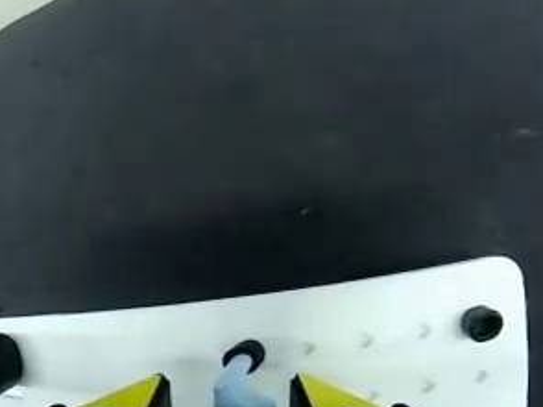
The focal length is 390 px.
Which is farther from the spot the photo was taken from, the spot at pixel column 154, row 91 or the spot at pixel column 277, row 283? Reply in plain English.
It would be the spot at pixel column 154, row 91.
How far into the scene is the white board at column 412, row 361, counting from the camera? Reply in plain English.
I'd estimate 0.117 metres.
Work out how far the spot at pixel column 244, row 211 is from the camera's viewpoint. Reply in plain English.
It's 0.143 metres away.
Which is further into the scene, the spot at pixel column 115, row 2 or the spot at pixel column 455, row 224? Reply in plain English.
The more distant is the spot at pixel column 115, row 2.
Based on this photo, what's the distance between the spot at pixel column 434, row 17 and the white board at column 412, row 361? Reply in plain English.
Looks like 0.134 metres.
what depth is the spot at pixel column 434, row 17 at
Reply in plain English.
The spot at pixel column 434, row 17 sits about 0.141 metres away.
What's the depth of the spot at pixel column 259, row 49 in this frame? Reply in plain English.
Somewhere near 0.154 metres.
How much is the distance from the spot at pixel column 277, row 283 to the spot at pixel column 455, row 224? Reply in plain English.
I'd say 0.067 metres.
